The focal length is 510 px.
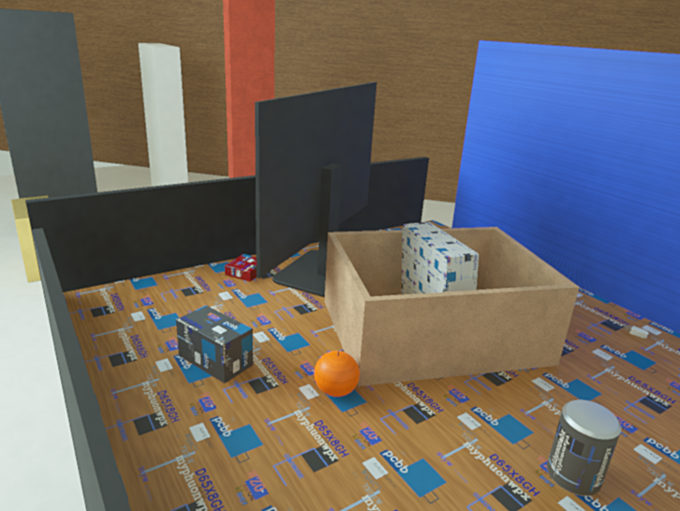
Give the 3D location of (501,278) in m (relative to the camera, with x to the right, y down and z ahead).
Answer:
(0.363, 0.051, 1.150)

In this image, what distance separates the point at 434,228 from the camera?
3.467 ft

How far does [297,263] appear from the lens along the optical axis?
1319 mm

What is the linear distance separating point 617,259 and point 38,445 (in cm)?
189.0

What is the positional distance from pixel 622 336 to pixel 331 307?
629mm

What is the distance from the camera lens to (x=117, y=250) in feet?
4.077

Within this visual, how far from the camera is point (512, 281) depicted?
1.106m

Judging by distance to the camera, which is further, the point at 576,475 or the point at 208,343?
the point at 208,343

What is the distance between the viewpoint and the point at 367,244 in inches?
43.83

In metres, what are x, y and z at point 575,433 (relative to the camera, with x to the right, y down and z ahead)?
(0.312, 0.236, 0.681)

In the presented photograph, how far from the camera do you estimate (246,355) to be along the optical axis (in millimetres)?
914

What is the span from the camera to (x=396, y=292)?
3.875 ft

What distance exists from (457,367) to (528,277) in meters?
0.261

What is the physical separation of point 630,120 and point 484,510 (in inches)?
39.09

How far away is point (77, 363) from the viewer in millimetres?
674

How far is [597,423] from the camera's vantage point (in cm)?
68.5

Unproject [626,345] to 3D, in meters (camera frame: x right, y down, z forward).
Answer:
(0.596, 0.187, 1.067)

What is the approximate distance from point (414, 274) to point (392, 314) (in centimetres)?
21.6

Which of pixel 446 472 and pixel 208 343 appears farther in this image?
pixel 208 343

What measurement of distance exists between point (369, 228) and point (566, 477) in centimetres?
105.7

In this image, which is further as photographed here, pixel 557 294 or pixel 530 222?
pixel 530 222

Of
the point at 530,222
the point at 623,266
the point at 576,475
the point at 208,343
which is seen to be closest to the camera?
the point at 576,475

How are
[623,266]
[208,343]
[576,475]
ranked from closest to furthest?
1. [576,475]
2. [208,343]
3. [623,266]
